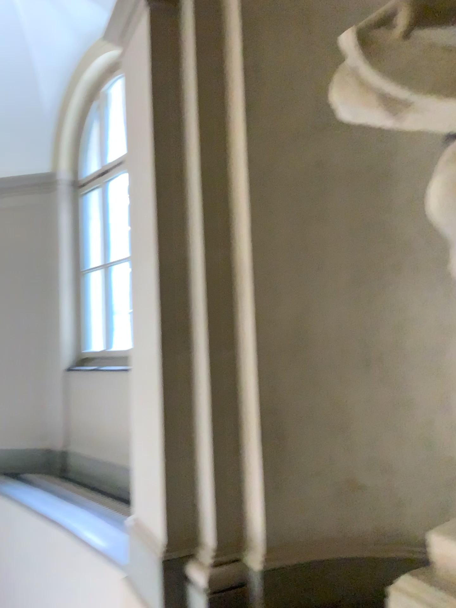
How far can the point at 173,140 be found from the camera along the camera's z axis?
2.64m

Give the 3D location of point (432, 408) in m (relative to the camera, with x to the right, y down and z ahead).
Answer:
(0.93, 0.49, 2.33)

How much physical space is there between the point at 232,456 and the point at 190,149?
1525 mm

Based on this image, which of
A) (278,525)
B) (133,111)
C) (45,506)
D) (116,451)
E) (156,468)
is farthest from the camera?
(116,451)

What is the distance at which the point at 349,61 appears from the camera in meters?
1.39

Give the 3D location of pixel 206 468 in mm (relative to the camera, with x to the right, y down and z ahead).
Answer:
(-107, 794, 2436)

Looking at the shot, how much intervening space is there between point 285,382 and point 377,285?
0.65 meters

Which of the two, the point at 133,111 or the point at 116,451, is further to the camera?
the point at 116,451

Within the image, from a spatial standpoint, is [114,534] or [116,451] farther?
[116,451]

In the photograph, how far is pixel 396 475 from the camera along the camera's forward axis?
7.75 feet

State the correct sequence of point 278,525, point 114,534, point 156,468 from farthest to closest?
point 114,534, point 156,468, point 278,525

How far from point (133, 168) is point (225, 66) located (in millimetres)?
701

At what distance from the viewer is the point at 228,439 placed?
8.04 ft

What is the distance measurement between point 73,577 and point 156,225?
265 centimetres

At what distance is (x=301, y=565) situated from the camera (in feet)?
7.52

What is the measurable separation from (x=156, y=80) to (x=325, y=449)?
80.6 inches

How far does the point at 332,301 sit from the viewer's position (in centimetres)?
246

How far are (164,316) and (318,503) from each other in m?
1.16

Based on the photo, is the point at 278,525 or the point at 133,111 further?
the point at 133,111

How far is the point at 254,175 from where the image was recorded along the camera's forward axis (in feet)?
8.06

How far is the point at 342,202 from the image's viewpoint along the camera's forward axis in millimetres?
2500

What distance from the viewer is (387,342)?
2.41m

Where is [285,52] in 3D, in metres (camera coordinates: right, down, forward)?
(0.28, -1.25, 2.55)
